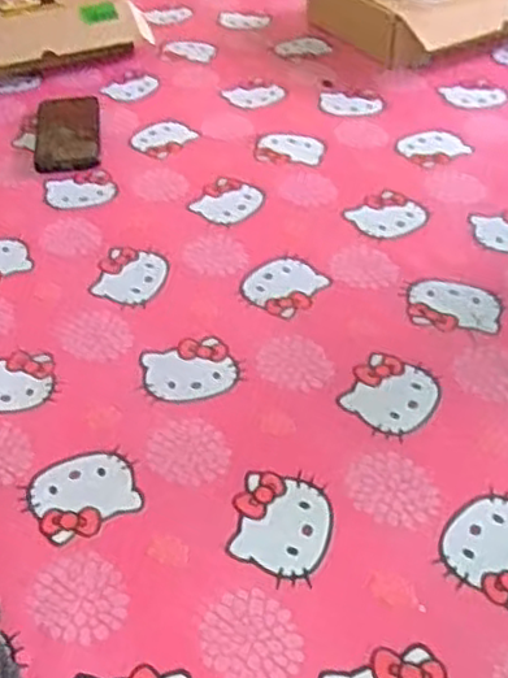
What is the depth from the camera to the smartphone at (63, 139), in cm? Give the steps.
Edges: (67, 97), (67, 172)
Actual span across the view ≈ 9.1 cm
Span in the image = 172 - 97 = 75 px
Focal length ≈ 830 px
Depth = focal length * actual span / span in the image = 830 * 9.1 / 75 = 100.7 cm
